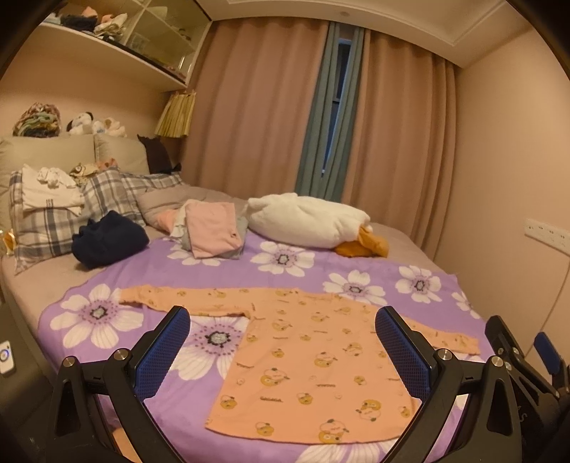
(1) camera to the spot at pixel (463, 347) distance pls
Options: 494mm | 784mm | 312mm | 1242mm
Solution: 494mm
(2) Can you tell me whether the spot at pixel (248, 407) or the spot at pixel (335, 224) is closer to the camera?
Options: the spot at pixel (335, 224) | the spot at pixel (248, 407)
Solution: the spot at pixel (248, 407)
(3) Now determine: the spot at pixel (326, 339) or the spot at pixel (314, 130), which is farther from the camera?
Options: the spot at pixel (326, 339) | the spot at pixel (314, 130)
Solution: the spot at pixel (314, 130)
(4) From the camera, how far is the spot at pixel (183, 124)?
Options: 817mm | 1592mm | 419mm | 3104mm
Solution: 1592mm
